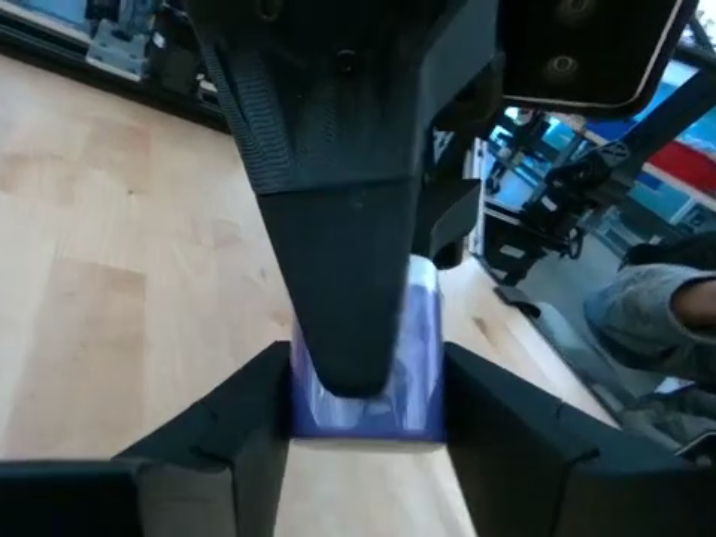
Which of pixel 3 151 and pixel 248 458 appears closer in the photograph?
pixel 248 458

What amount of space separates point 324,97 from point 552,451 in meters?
0.064

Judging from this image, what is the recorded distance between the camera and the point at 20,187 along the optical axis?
0.271 metres

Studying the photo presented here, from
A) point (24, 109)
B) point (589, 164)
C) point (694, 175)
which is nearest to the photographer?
point (24, 109)

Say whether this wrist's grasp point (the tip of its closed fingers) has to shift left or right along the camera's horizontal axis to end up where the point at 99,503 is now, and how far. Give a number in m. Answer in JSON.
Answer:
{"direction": "left", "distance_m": 0.020}

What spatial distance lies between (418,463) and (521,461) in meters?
0.197

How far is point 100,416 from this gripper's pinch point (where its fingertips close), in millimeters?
133

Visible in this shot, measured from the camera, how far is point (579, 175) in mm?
787

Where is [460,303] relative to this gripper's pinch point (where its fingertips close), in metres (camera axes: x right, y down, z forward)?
(0.091, 0.012, 0.340)

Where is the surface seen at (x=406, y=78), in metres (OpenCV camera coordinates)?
(0.008, -0.032, 0.082)

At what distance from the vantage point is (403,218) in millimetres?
80

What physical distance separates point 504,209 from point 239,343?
1.904ft

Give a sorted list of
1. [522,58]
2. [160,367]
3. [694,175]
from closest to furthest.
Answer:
1. [522,58]
2. [160,367]
3. [694,175]

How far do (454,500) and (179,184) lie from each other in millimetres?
290

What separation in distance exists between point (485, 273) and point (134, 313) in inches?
15.95

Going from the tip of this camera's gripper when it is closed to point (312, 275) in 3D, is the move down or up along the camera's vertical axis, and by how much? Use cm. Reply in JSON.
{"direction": "up", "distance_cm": 1.9}

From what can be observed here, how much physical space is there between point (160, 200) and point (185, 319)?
4.88 inches

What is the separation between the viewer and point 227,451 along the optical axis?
0.194 ft

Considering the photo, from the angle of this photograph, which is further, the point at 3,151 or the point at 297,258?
the point at 3,151

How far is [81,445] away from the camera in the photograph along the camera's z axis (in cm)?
17.0

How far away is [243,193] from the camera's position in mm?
412

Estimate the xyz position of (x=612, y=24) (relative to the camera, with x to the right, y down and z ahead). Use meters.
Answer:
(0.071, -0.069, 0.143)

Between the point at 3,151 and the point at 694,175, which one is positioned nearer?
the point at 3,151

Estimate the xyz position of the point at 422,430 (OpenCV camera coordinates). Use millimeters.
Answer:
(11, 28, 85)

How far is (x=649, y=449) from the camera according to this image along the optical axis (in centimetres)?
6.5

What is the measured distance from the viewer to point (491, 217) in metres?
0.697

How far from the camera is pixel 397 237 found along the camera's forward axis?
0.079 metres
